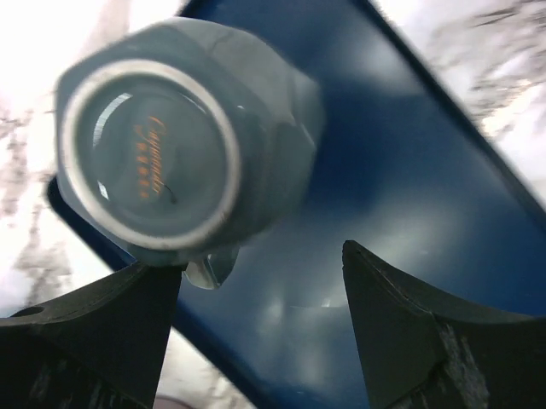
Given 10 centimetres, is the spot at column 484, row 224 nearer the camera than that?
=> no
Find the depth of the spot at column 362, row 73. A rough figure will do. Write numbers in words.
=> seventeen centimetres
19 centimetres — is the slate-blue mug seen at column 171, row 145 closer than that to the camera?
=> yes
What's the depth of the spot at column 25, row 165 in this frame? A rough figure will do. Write numbers in words.
=> twenty-two centimetres
Which has more distance from the camera: the spot at column 351, row 246 or the spot at column 107, row 244?
=> the spot at column 107, row 244
